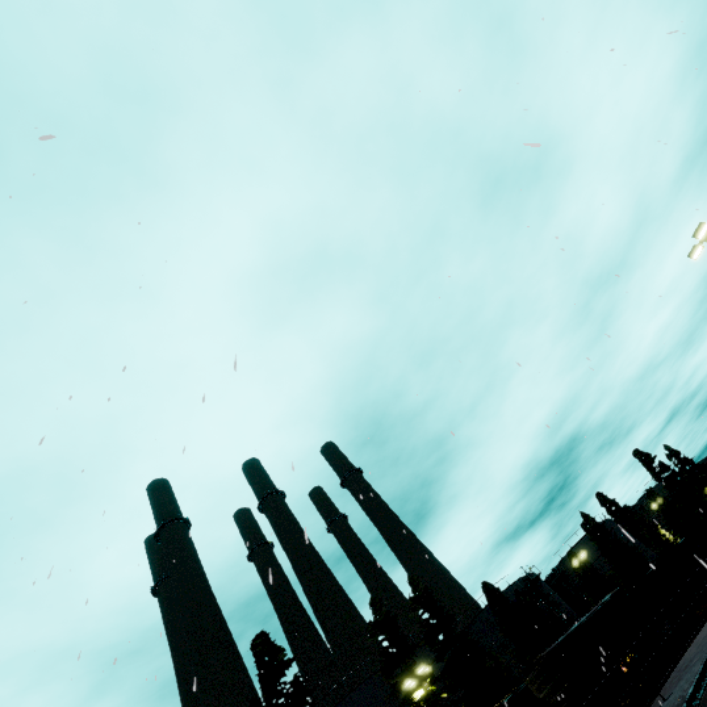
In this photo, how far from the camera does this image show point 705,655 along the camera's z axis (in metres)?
20.7

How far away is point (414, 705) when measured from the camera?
96.7 feet

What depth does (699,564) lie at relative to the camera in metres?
36.7

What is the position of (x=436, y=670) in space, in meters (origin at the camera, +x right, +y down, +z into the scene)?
(7.74, 29.31, 37.97)

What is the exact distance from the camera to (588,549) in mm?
60195

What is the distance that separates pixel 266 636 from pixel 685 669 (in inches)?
1112

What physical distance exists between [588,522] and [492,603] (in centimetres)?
2121

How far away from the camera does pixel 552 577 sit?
6099 cm

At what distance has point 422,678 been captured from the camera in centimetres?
3130

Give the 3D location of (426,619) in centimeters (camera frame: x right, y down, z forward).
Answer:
(668, 2426, 3756)

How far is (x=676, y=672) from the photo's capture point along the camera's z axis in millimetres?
23981

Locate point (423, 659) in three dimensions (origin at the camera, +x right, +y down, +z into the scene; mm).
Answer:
(6596, 28496, 38377)

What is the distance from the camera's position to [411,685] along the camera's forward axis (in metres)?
30.3

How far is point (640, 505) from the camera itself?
240ft
